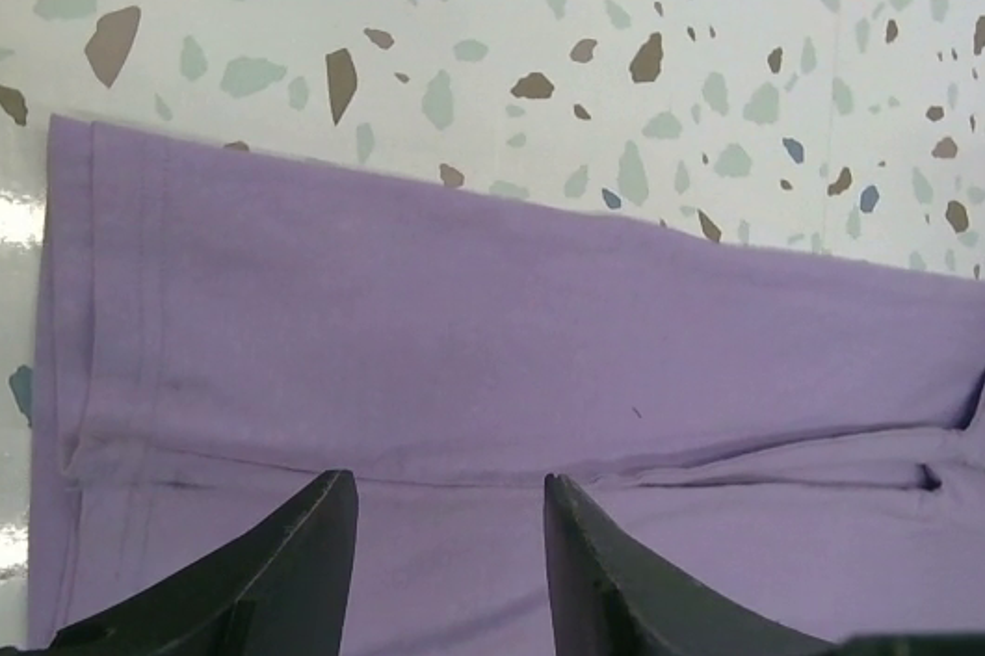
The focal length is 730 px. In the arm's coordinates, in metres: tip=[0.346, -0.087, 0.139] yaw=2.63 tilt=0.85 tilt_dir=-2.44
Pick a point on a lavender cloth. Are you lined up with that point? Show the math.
Lavender cloth: at (837, 437)
Where the gripper would land if lowered vertically: (328, 410)
Gap right in the picture ≈ 0.260 m
Gap up in the picture ≈ -0.026 m
Picture right, in the arm's axes = (cos(yaw), sin(yaw)) = (cos(2.63), sin(2.63)) = (-0.872, 0.490)
Picture up, in the arm's axes = (-sin(yaw), cos(yaw)) = (-0.490, -0.872)
Move = gap right × picture right + gap up × picture up = 0.260 × (-0.872, 0.490) + (-0.026) × (-0.490, -0.872) = (-0.214, 0.150) m
Target = tip + move = (0.346, -0.087) + (-0.214, 0.150) = (0.132, 0.063) m
Length of the move = √((-0.214)² + 0.150²) = 0.261 m
Lined up (within 0.02 m)? 0.261 ≥ 0.02, so no
